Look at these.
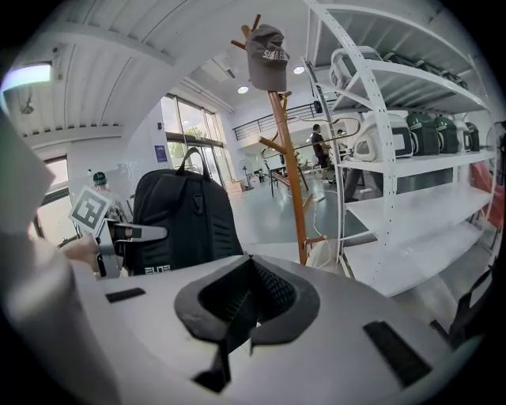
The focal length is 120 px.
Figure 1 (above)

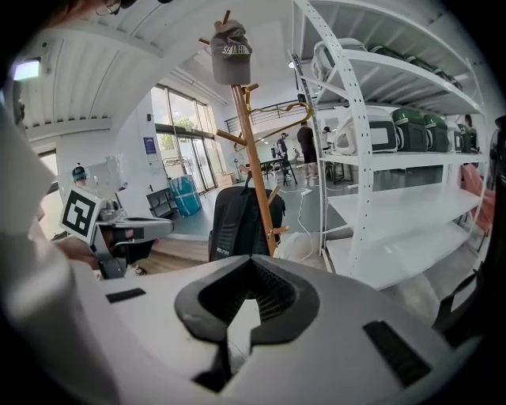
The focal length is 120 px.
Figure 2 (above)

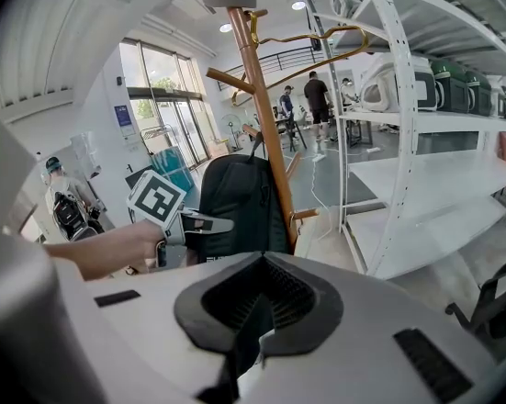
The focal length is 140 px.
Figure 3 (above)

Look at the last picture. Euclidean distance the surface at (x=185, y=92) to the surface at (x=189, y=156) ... 2276mm.
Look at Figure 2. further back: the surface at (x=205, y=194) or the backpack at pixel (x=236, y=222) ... The surface at (x=205, y=194).
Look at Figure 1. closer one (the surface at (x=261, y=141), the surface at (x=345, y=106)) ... The surface at (x=261, y=141).
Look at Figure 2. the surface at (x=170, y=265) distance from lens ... 1260mm.
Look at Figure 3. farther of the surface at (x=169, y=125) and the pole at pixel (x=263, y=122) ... The surface at (x=169, y=125).
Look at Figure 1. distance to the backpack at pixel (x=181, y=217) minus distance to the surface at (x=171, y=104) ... -2748mm.
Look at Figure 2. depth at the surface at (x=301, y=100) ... 708mm.
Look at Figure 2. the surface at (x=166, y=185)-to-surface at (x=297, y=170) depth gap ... 1069mm.
